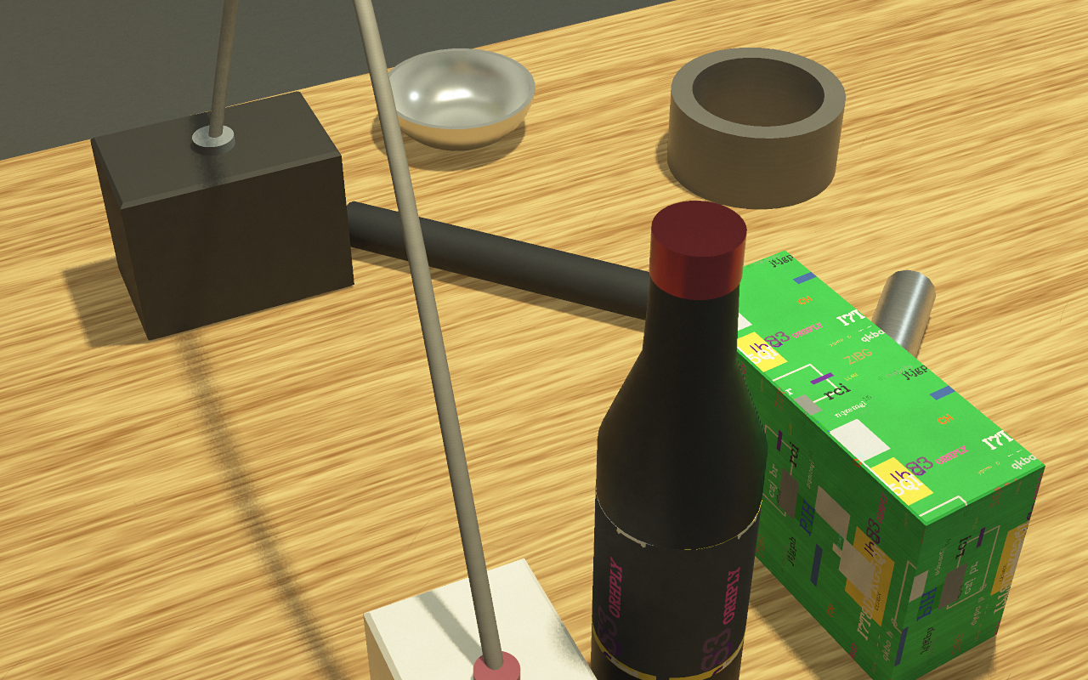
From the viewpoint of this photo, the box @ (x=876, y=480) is 0.591 m away.
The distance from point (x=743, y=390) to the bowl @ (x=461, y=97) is 0.495 m.
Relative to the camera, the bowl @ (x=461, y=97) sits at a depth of 0.979 m.
